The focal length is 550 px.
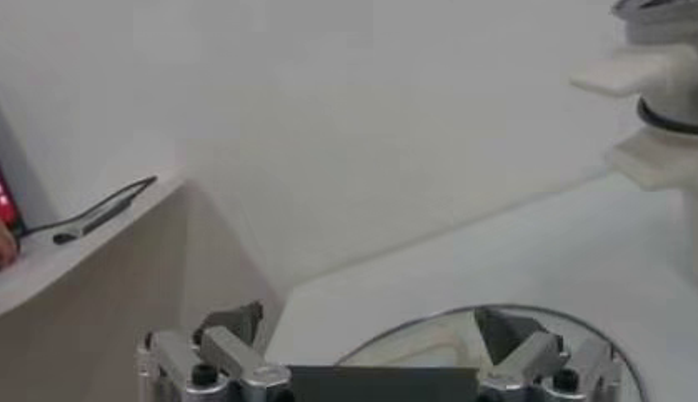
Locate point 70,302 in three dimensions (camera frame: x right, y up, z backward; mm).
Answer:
(-412, -150, -813)

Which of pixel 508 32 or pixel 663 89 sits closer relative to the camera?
pixel 663 89

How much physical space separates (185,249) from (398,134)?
337 mm

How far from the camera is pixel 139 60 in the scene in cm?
69.0

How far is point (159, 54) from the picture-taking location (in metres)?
0.69

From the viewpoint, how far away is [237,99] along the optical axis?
69.3 cm

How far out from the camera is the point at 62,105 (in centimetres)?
72.0

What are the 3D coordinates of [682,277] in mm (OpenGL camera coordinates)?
(267, -61, -438)

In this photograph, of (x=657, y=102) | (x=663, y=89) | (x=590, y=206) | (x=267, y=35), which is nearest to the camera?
(x=663, y=89)

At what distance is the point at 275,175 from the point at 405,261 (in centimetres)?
20.1

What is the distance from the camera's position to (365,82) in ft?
2.20

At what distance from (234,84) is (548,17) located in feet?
1.27

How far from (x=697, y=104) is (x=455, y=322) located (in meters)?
0.28

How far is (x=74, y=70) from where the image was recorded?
2.305 feet

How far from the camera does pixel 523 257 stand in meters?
0.57

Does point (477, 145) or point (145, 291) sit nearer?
point (477, 145)

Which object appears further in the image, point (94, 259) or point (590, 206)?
point (94, 259)

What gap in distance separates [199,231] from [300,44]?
11.42 inches

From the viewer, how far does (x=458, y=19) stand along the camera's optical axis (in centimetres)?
63.7

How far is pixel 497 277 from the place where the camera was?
1.827 ft

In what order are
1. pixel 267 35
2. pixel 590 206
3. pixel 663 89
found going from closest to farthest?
pixel 663 89
pixel 590 206
pixel 267 35

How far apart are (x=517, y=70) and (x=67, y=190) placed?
2.030 ft

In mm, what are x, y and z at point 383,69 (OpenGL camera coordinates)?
(43, 161, -664)
